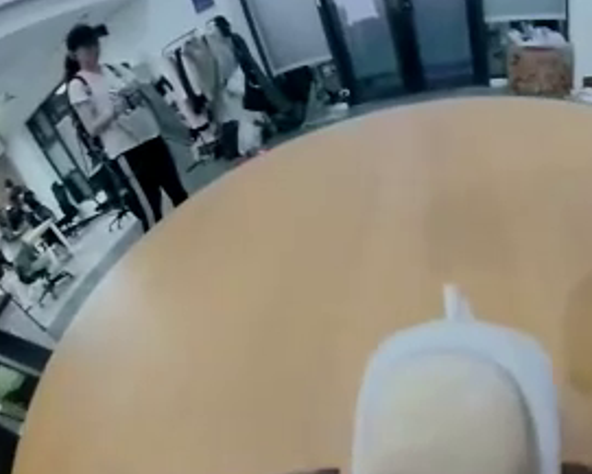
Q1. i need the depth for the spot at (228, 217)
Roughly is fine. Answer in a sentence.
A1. It's 49 centimeters away.

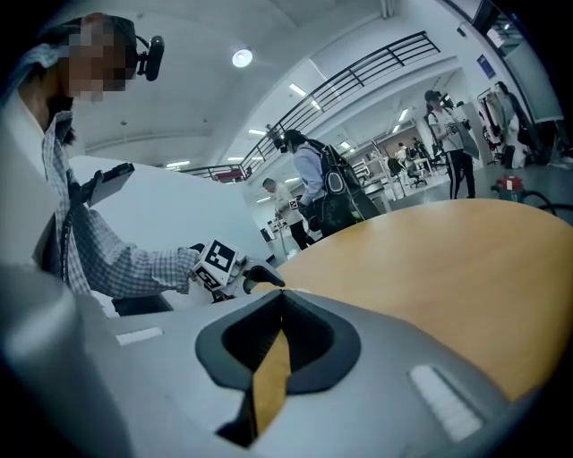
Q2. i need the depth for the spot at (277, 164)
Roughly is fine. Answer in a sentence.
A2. It's 378 centimeters away.

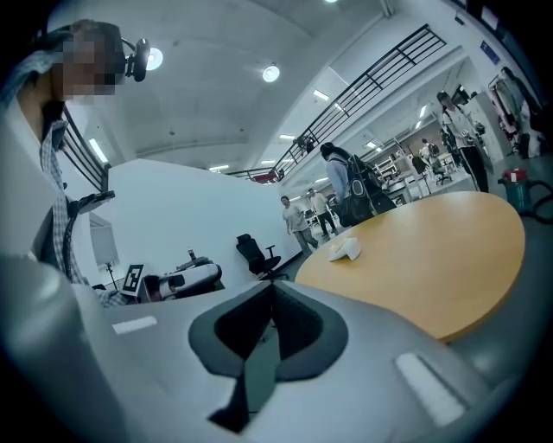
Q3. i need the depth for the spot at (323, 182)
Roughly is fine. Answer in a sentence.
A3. It's 571 centimeters away.

